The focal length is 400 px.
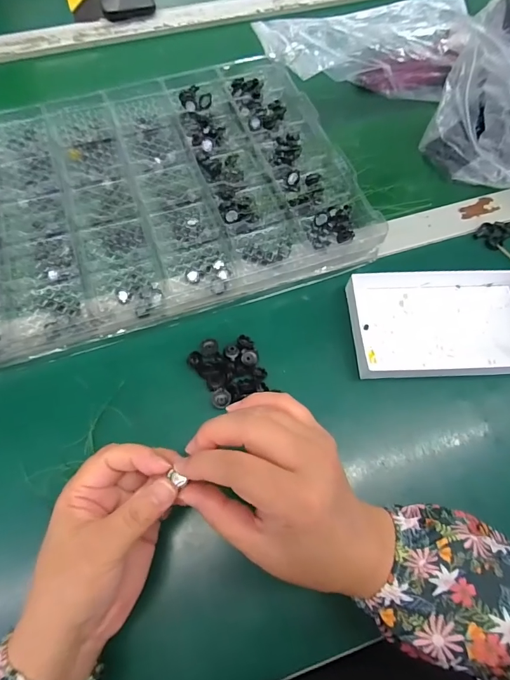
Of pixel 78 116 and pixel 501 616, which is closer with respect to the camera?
pixel 501 616

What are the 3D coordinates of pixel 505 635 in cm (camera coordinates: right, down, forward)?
(14.4, 17.1, 23.6)

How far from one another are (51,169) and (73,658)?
44.9 cm

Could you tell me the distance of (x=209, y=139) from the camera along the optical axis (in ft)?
1.501

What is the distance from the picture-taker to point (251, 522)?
216 millimetres

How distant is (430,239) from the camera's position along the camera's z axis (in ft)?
1.442

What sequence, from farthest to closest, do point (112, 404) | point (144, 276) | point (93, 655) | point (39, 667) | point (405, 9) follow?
point (405, 9)
point (144, 276)
point (112, 404)
point (93, 655)
point (39, 667)

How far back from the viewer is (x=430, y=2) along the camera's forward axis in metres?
0.617

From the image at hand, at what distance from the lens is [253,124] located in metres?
0.475

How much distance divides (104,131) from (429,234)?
0.390 m

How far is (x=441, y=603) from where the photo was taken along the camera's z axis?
24.0cm

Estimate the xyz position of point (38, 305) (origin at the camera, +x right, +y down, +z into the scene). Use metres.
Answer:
(-0.200, -0.032, 0.366)

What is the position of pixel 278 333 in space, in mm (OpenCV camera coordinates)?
(22, -7, 390)

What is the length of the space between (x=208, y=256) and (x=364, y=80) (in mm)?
353

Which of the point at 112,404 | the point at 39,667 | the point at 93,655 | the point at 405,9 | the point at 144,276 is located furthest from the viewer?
the point at 405,9

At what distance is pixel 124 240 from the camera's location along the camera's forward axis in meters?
0.408

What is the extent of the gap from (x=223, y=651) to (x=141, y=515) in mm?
152

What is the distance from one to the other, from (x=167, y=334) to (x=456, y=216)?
34.6 cm

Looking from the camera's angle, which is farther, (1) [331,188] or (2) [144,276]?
(1) [331,188]

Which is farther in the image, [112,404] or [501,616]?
[112,404]

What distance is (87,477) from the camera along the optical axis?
9.31 inches

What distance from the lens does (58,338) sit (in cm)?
36.3

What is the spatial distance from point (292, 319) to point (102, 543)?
0.838 ft
